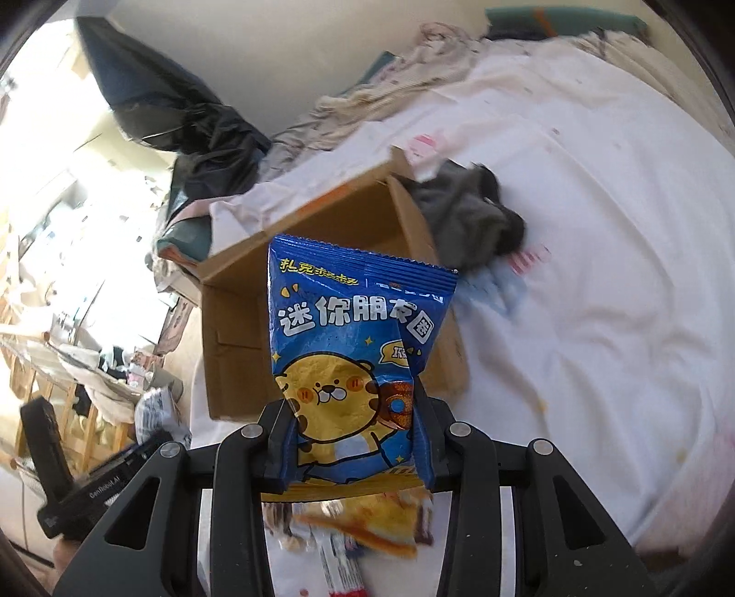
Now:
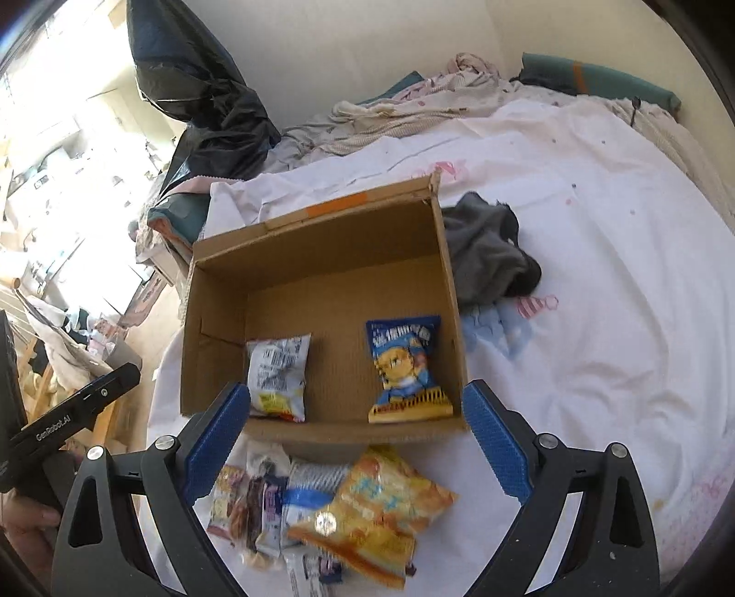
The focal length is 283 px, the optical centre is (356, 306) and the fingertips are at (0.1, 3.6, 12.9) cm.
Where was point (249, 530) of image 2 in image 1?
[284, 515]
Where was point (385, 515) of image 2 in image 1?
[386, 490]
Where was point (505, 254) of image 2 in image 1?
[483, 214]
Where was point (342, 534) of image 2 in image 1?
[349, 513]
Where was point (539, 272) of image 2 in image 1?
[522, 225]
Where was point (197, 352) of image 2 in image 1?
[217, 361]
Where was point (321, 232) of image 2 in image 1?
[310, 228]
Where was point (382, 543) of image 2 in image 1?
[388, 517]
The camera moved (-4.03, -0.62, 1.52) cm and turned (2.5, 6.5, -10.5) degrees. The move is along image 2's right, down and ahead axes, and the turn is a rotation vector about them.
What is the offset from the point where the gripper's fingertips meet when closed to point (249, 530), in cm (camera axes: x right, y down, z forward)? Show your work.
Match in image 1: (284, 515)
Lens distortion: significant, but it mostly cancels in the depth
Corrected for the turn = (284, 515) rotated by (-2.5, -6.5, 10.5) degrees = (204, 524)
Shift in x = 204 - 249 = -45 px
Pixels from centre = 204 - 356 = -152 px
Depth = (focal length * move right - pixels from centre * move ahead) / shift = (283 * (-4.03) - (-152) * 1.52) / (-45) = (-1140.49 - (-231.04)) / (-45) = -909.45 / (-45) = 20.2 cm
Right of the camera ≈ -10.8 cm
Down from the camera ≈ 22.5 cm
From the fingertips = (right, down, depth) - fingertips = (-10.8, 22.5, 20.2) - (0.1, 3.6, 12.9) = (-10.9, 18.9, 7.3) cm
Would closing now pinch that exact spot? no
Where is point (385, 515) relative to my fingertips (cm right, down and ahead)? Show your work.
Match in image 1: (386, 490)
Lens distortion: too large to triangulate
Depth ≈ 15.1 cm
Right of the camera ≈ 1.9 cm
Down from the camera ≈ 14.1 cm
From the fingertips = (right, down, depth) - fingertips = (1.9, 14.1, 15.1) - (0.1, 3.6, 12.9) = (1.8, 10.5, 2.2) cm
Would closing now pinch that exact spot? no
